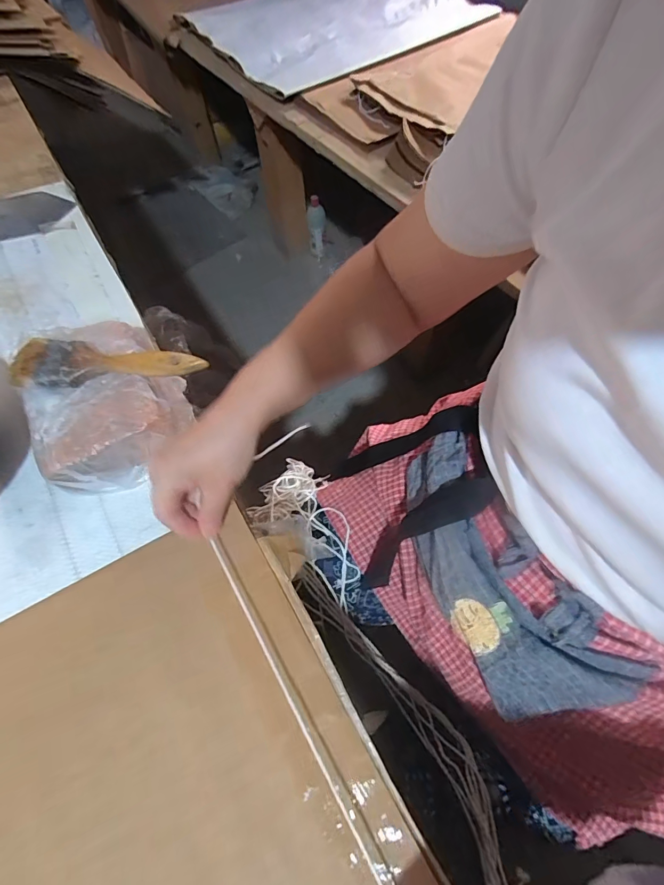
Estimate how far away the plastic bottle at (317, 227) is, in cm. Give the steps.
Edge pixels: (313, 195), (320, 260)
Physical size across the line of sight ≈ 22.9 cm
Apparent size = √((320 - 313)² + (260 - 195)²) = 65 px
Focal length ≈ 410 px
Distance = focal length × physical size / apparent size = 410 × 22.9 / 65 = 144.4 cm
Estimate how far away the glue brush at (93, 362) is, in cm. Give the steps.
Edge pixels: (10, 363), (208, 363)
Physical size across the line of sight ≈ 18.2 cm
Apparent size = 208 - 10 = 198 px
Distance = focal length × physical size / apparent size = 410 × 18.2 / 198 = 37.7 cm
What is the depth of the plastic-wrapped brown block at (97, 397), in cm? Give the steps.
Edge pixels: (9, 363), (208, 364)
Physical size across the line of sight ≈ 19.8 cm
Apparent size = √((208 - 9)² + (364 - 363)²) = 199 px
Distance = focal length × physical size / apparent size = 410 × 19.8 / 199 = 40.8 cm
